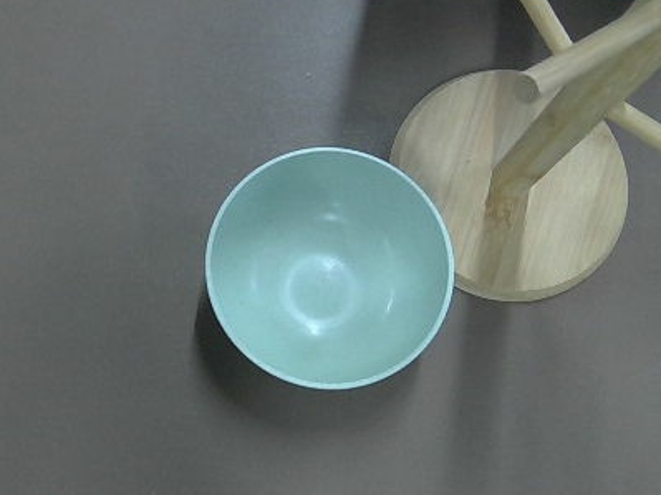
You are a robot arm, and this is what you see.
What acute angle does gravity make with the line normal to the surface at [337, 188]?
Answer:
54°
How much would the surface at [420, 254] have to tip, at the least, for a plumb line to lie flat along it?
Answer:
33°
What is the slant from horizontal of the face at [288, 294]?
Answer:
10°
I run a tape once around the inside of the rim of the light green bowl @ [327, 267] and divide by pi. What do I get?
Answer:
12 cm
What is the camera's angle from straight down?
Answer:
15°
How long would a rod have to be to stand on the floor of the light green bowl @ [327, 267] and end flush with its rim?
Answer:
4 cm
